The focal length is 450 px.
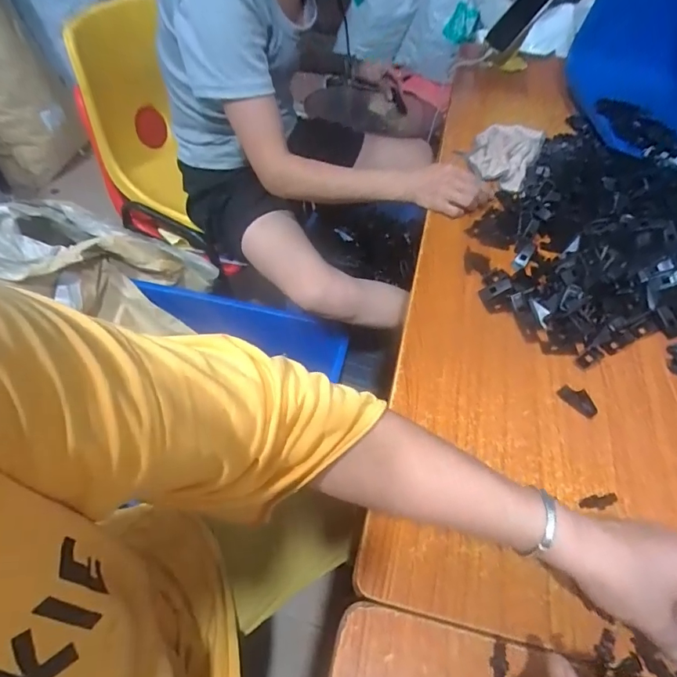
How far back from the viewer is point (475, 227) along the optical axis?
672mm

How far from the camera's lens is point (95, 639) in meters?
0.246

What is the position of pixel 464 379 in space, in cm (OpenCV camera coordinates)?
(13.9, 4.5, 49.8)

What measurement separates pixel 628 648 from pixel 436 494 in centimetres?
21.1

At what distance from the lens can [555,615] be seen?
0.365 m

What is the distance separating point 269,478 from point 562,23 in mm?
1818

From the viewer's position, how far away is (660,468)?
45.1cm

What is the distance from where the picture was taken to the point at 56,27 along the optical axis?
5.164ft

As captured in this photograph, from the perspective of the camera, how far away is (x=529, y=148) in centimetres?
77.1

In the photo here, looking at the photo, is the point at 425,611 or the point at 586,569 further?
the point at 425,611

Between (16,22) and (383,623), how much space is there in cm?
195.6

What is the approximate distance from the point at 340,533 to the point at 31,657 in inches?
12.85

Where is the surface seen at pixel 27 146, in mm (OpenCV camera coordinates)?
(-1134, -697, 1642)

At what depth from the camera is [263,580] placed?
47.5cm

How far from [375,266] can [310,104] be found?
0.649 meters

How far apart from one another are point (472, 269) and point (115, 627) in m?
0.532

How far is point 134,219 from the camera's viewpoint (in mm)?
1045

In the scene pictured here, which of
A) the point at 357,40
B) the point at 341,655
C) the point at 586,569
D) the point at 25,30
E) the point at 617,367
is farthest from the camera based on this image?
the point at 357,40

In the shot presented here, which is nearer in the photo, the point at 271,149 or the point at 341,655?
the point at 341,655

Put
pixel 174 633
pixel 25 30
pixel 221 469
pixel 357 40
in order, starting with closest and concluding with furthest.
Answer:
pixel 221 469 → pixel 174 633 → pixel 25 30 → pixel 357 40

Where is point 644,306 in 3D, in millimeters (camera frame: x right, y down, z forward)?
(383, -40, 565)

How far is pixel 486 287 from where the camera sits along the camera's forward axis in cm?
58.0
